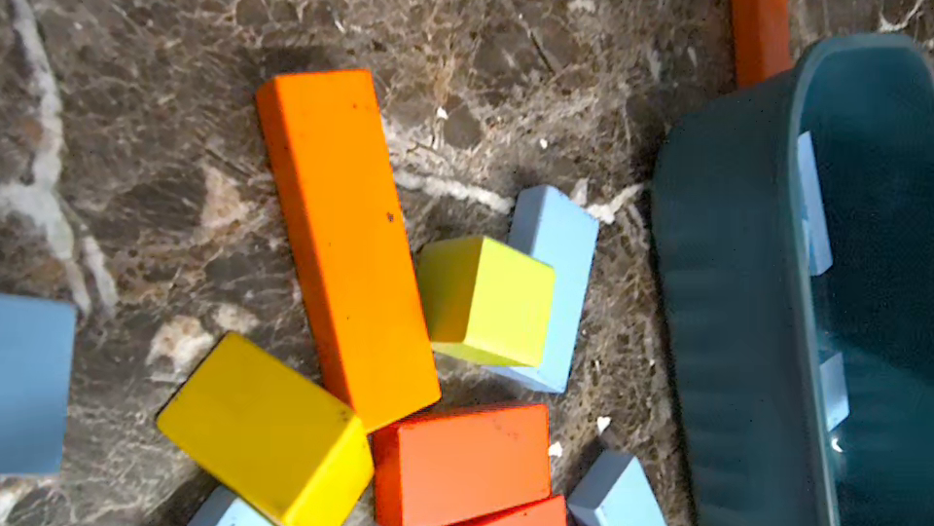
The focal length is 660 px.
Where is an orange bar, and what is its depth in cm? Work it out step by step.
Position in the image: (319, 114)
Opposite edges: (296, 261), (406, 235)
Size in the image = √((406 - 296)² + (261 - 235)²) = 113 px
Actual size ≈ 3.1 cm
Distance = focal length · actual size / size in the image = 660 · 3.1 / 113 = 18.1 cm
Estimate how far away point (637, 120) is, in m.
0.271
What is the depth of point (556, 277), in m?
0.197
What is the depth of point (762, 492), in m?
0.250
